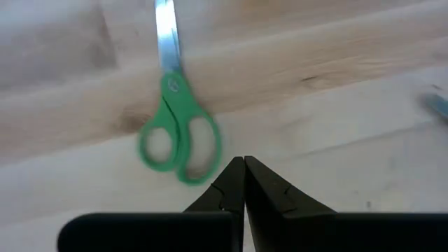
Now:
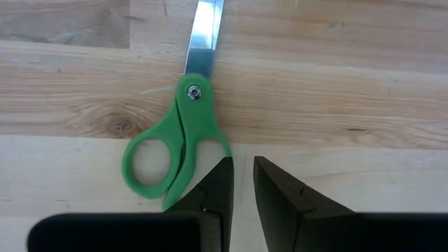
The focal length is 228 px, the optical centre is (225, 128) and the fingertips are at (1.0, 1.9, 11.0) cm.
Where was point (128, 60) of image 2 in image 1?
[121, 76]
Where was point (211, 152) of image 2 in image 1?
[199, 126]
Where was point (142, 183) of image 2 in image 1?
[157, 162]
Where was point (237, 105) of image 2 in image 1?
[208, 85]
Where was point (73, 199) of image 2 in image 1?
[111, 189]
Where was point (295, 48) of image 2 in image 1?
[238, 29]
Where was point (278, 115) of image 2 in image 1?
[242, 84]
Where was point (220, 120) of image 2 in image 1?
[199, 101]
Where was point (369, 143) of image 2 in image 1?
[324, 86]
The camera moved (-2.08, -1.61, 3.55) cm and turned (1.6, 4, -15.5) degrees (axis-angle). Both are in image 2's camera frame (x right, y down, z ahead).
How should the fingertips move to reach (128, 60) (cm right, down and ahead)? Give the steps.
Same point in image 1: (121, 76)
Lens distortion: small
Corrected for the turn = (121, 76) rotated by (-1.6, -4, 15.5) degrees = (120, 52)
Disparity in x = 120 − 128 = -8 px, too small to triangulate
Depth ≈ 11.0 cm
Right of the camera = (x − centre x) × depth / focal length = (128 − 225) × 11.0 / 228 = -4.7 cm
Down from the camera = (y − centre y) × depth / focal length = (60 − 128) × 11.0 / 228 = -3.3 cm
From the fingertips = (right, down, depth) − fingertips = (-4.7, -3.3, 11.0) − (1.0, 1.9, 11.0) = (-5.7, -5.2, 0.0) cm
If I closed now, would that point be between the fingertips? no
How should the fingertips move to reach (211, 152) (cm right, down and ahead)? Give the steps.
Same point in image 1: (199, 126)
Lens distortion: small
Corrected for the turn = (199, 126) rotated by (-1.6, -4, 15.5) degrees = (184, 123)
Disparity in y = 123 − 152 = -29 px
Pixels from centre = 123 − 128 = -5 px
Depth = (focal length × move down − pixels from centre × move ahead) / disparity = (228 × (-1.61) − (-5) × 3.55) / (-29) = (-367.08 − (-17.75)) / (-29) = -349.33 / (-29) = 12.0 cm
Right of the camera = (x − centre x) × depth / focal length = (211 − 225) × 12.0 / 228 = -0.7 cm
Down from the camera = (y − centre y) × depth / focal length = (152 − 128) × 12.0 / 228 = 1.3 cm
From the fingertips = (right, down, depth) − fingertips = (-0.7, 1.3, 12.0) − (1.0, 1.9, 11.0) = (-1.7, -0.6, 1.0) cm
If I closed now, would that point be between the fingertips? maybe
